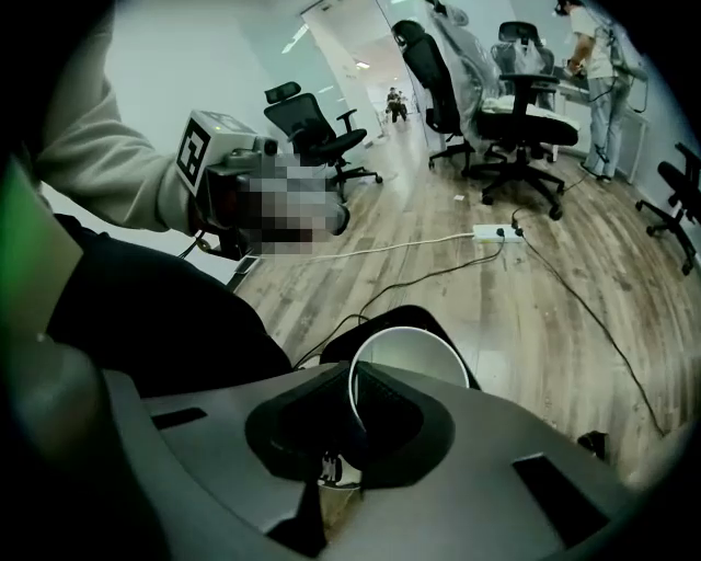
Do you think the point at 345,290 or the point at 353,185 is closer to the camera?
the point at 345,290
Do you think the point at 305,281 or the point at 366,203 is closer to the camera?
the point at 305,281
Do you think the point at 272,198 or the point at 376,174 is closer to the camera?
the point at 272,198
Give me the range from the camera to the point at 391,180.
127.9 centimeters
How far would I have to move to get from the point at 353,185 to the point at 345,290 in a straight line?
128.1 centimeters
